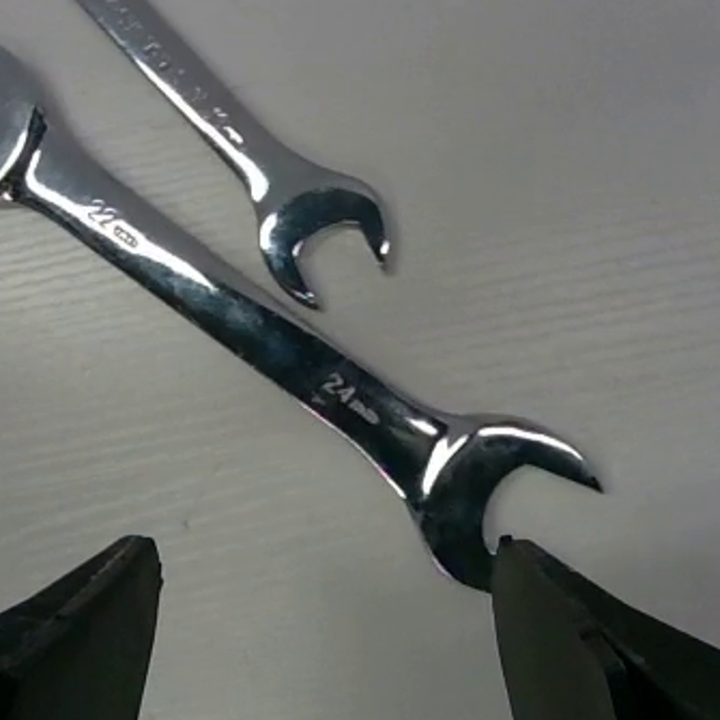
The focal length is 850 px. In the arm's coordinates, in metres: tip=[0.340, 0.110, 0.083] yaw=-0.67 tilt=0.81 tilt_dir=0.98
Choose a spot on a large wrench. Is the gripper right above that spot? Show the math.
Large wrench: at (445, 463)
Going straight down, the gripper lands at: (349, 501)
Error right in the picture ≈ 0.026 m
Error up in the picture ≈ 0.011 m
Picture right, in the arm's axes = (cos(yaw), sin(yaw)) = (cos(-0.67), sin(-0.67)) = (0.784, -0.621)
Picture up, in the arm's axes = (-sin(yaw), cos(yaw)) = (0.621, 0.784)
Move = error right × picture right + error up × picture up = 0.026 × (0.784, -0.621) + 0.011 × (0.621, 0.784) = (0.027, -0.008) m
New position = tip + move = (0.340, 0.110) + (0.027, -0.008) = (0.367, 0.102) m
Length of the move = √(0.027² + (-0.008)²) = 0.028 m
Lined up (within 0.02 m)? 0.028 ≥ 0.02, so no
